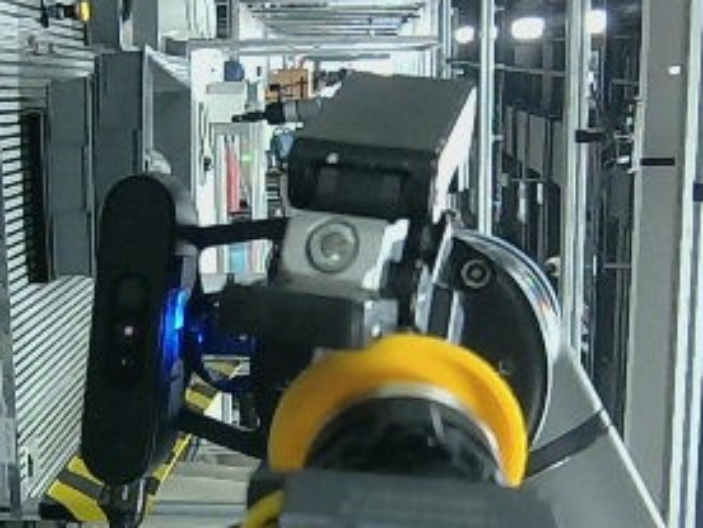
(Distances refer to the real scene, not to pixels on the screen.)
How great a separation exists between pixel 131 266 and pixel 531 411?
138 millimetres

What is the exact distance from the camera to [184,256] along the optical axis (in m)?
0.331

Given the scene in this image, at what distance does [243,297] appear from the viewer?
29.2 cm

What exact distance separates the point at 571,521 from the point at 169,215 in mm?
181

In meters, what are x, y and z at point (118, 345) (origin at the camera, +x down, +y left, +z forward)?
(0.023, 0.066, 0.330)

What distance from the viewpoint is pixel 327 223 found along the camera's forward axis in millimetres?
272

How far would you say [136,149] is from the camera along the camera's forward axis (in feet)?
6.542

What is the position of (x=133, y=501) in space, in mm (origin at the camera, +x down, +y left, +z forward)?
(73, 67, 355)

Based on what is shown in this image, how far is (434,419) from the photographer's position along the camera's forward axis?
0.769 ft

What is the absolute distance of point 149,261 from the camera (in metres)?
0.328

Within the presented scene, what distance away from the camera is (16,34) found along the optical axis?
6.148ft

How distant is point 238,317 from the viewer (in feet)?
0.962

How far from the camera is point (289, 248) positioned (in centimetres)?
27.4

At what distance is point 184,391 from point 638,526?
17.3 cm

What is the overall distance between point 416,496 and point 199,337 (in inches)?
6.39

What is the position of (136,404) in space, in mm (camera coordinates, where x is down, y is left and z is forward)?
(39, 60, 327)
